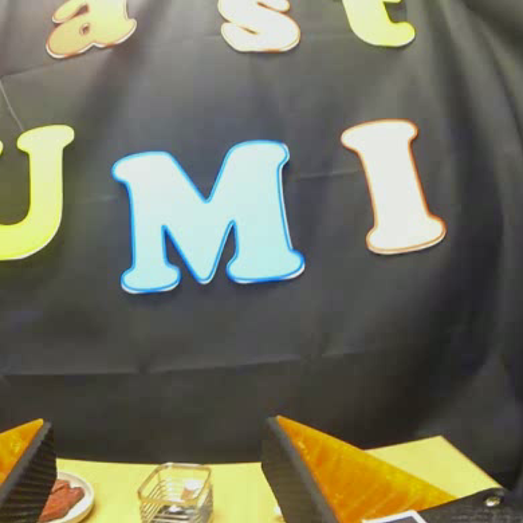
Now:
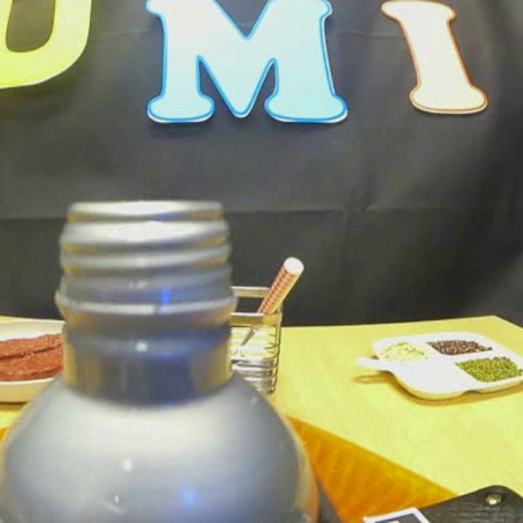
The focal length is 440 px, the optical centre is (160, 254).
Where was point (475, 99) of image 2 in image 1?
[433, 231]
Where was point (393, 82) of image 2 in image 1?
[350, 225]
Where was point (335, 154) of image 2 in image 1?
[294, 307]
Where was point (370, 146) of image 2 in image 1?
[327, 295]
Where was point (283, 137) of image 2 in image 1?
[245, 296]
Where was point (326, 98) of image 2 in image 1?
[284, 254]
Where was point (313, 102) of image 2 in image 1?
[271, 261]
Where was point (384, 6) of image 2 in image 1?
[343, 135]
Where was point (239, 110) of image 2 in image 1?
[203, 277]
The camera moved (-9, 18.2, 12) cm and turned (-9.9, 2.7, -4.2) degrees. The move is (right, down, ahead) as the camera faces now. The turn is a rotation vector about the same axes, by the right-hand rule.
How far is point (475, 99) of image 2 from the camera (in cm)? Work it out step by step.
Match in image 1: (433, 231)
Lens distortion: too large to triangulate
Depth by eye ~ 61.8 cm
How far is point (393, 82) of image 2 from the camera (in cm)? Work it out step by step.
Match in image 1: (350, 225)
Lens distortion: too large to triangulate
Depth by eye ~ 64.6 cm
